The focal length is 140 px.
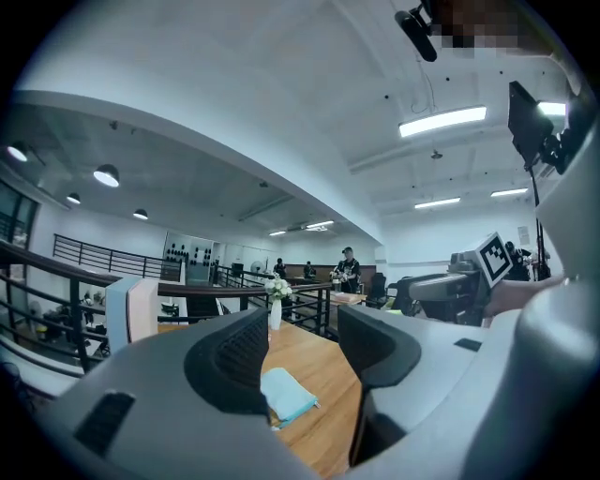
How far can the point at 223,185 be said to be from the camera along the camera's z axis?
368.3cm

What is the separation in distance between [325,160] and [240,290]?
2.338 m

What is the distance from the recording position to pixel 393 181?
125.50 inches

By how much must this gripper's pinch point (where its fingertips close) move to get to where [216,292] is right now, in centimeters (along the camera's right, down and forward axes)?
(-63.1, 35.1, 80.8)

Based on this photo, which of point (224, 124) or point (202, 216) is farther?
point (202, 216)

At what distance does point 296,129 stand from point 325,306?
2617 mm

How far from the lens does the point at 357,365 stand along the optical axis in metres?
0.062

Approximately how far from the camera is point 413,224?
4045mm

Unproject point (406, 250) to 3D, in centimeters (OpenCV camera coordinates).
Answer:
(354.3, 42.0, 410.9)

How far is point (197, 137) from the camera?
851 mm

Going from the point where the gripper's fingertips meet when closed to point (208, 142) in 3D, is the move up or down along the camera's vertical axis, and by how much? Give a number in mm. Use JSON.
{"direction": "up", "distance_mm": 855}

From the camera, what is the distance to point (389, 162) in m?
2.474

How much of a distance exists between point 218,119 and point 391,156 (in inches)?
115.80

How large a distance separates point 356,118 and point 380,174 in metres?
1.600

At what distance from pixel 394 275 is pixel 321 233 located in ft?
10.742

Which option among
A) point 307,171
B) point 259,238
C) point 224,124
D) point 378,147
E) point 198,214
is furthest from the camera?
point 259,238

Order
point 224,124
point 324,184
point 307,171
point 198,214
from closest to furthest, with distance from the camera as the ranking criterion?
point 224,124 < point 307,171 < point 324,184 < point 198,214

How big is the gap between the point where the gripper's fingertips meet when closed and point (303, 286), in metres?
1.577

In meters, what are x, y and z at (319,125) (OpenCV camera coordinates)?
(0.328, -2.010, 2.112)

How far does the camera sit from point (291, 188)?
1673 millimetres

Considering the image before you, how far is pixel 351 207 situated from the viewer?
274.3cm

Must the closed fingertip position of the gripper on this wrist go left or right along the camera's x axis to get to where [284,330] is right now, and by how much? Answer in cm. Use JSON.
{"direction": "left", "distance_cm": 11.9}

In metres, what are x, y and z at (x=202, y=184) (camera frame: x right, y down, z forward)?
(-2.918, -1.603, 3.554)

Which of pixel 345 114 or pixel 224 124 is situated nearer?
pixel 224 124

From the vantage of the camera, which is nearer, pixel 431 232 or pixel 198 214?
pixel 431 232

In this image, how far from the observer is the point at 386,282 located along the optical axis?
439.0 centimetres

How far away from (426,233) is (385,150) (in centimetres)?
318.6
